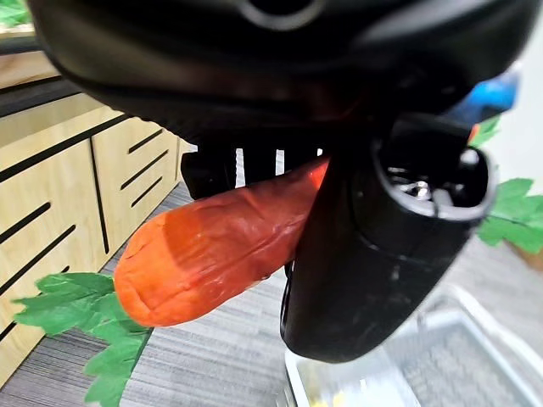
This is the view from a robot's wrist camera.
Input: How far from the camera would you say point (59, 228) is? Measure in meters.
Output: 0.546 meters.
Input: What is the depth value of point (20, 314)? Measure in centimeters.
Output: Roughly 11.2 centimeters from the viewpoint.
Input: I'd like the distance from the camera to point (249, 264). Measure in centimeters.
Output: Somewhere near 9.2 centimeters.
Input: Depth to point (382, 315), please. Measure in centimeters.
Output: The depth is 7.2 centimeters.
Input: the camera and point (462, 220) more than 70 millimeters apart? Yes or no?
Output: no
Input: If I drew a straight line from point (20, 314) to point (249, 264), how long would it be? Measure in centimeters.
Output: ~10.8 centimeters
